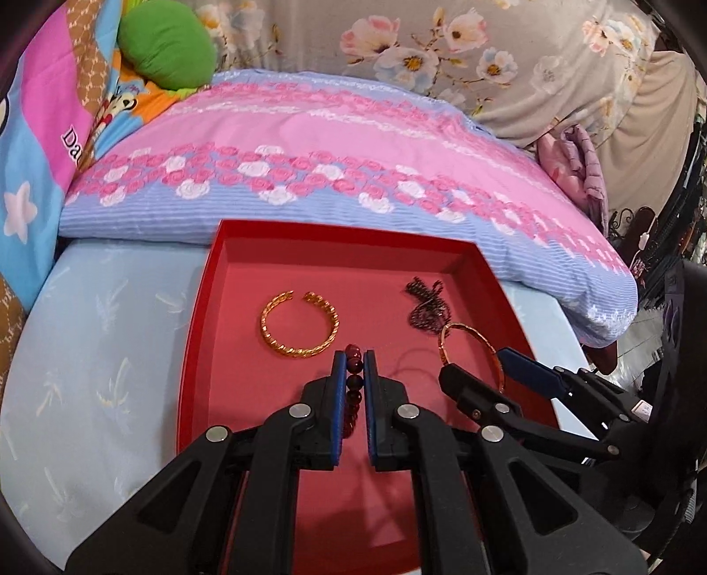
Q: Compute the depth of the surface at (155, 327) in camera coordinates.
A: Looks like 0.173 m.
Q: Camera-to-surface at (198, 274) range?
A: It's 0.215 m away.
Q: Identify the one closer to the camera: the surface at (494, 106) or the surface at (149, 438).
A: The surface at (149, 438) sits closer.
